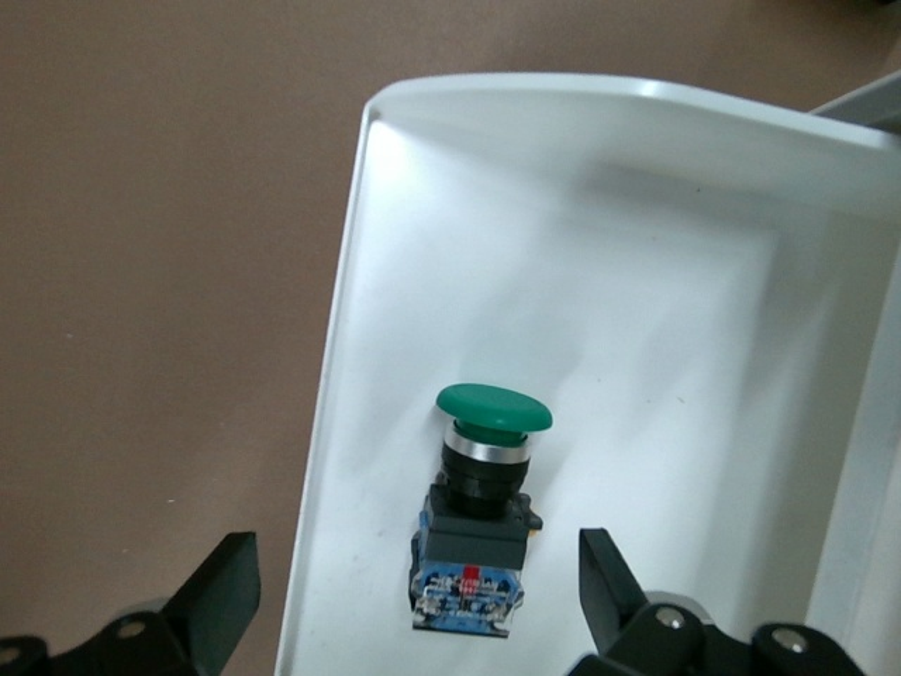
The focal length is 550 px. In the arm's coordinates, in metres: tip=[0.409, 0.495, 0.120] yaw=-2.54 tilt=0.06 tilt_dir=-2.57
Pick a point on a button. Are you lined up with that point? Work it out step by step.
Button: at (484, 479)
Going straight down, the gripper lands at: (417, 509)
Gap right in the image ~ 0.022 m
Gap up in the image ~ 0.013 m
Image right, in the arm's axes = (cos(yaw), sin(yaw)) = (cos(-2.54), sin(-2.54)) = (-0.824, -0.566)
Image up, in the arm's axes = (-sin(yaw), cos(yaw)) = (0.566, -0.824)
Move = gap right * image right + gap up * image up = 0.022 * (-0.824, -0.566) + 0.013 * (0.566, -0.824) = (-0.011, -0.023) m
Target = tip + move = (0.409, 0.495) + (-0.011, -0.023) = (0.398, 0.472) m
Length of the move = sqrt((-0.011)**2 + (-0.023)**2) = 0.025 m
Lined up (within 0.02 m)? 0.025 >= 0.02, so no
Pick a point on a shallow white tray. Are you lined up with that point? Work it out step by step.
Shallow white tray: at (337, 352)
Going straight down, the gripper lands at: (417, 509)
Gap right in the image ~ -0.026 m
Gap up in the image ~ 0.052 m
Image right, in the arm's axes = (cos(yaw), sin(yaw)) = (cos(-2.54), sin(-2.54)) = (-0.824, -0.566)
Image up, in the arm's axes = (-sin(yaw), cos(yaw)) = (0.566, -0.824)
Move = gap right * image right + gap up * image up = -0.026 * (-0.824, -0.566) + 0.052 * (0.566, -0.824) = (0.051, -0.028) m
Target = tip + move = (0.409, 0.495) + (0.051, -0.028) = (0.460, 0.467) m
Length of the move = sqrt(0.051**2 + (-0.028)**2) = 0.058 m
Lined up (within 0.02 m)? 0.058 >= 0.02, so no
